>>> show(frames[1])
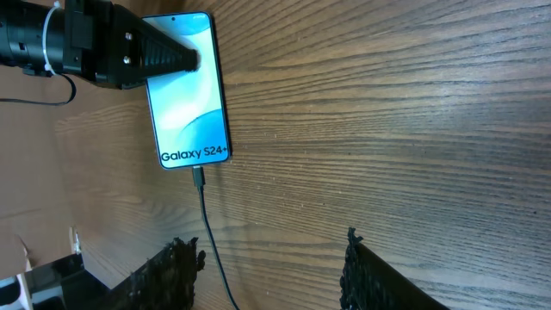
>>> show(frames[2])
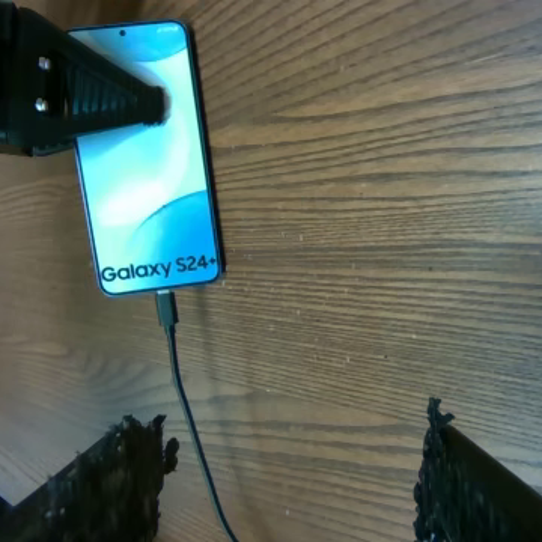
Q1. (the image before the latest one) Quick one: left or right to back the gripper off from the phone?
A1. Right

